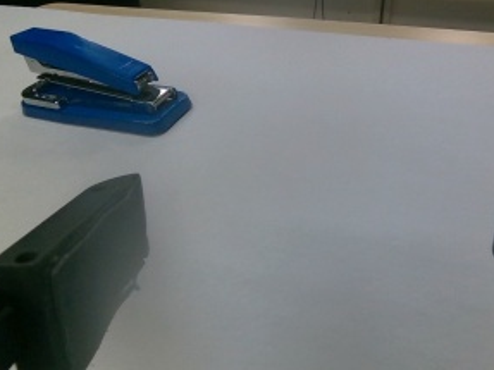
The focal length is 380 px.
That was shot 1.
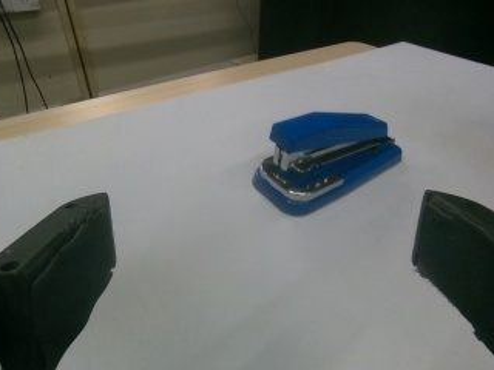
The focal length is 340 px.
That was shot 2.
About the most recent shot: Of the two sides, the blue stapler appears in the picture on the right.
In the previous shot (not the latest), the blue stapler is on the left.
